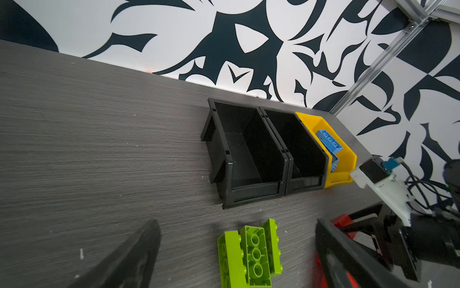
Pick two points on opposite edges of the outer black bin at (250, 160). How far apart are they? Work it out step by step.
Actual size ~ 18.1 cm
Edges: (234, 103), (256, 200)
Size in the image = sqrt((256 - 234)**2 + (200 - 103)**2) = 99 px
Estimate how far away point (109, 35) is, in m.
0.386
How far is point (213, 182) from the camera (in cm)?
27.7
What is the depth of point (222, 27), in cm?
45.4
